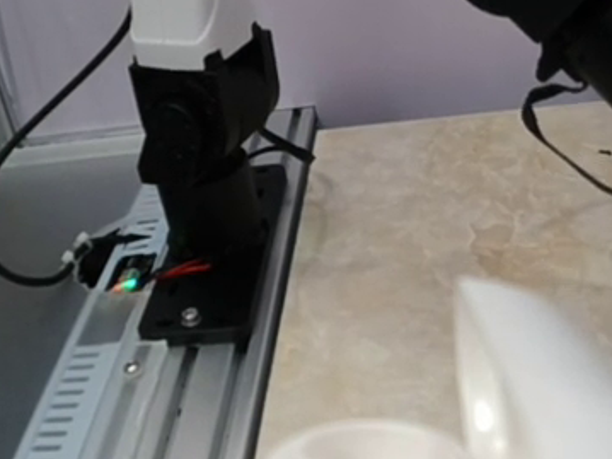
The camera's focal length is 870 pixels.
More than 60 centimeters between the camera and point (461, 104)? Yes.
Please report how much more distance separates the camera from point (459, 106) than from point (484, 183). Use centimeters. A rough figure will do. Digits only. 15
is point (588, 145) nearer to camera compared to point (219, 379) No.
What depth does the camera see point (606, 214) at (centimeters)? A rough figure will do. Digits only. 55
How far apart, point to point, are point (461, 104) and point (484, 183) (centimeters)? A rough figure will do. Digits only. 17
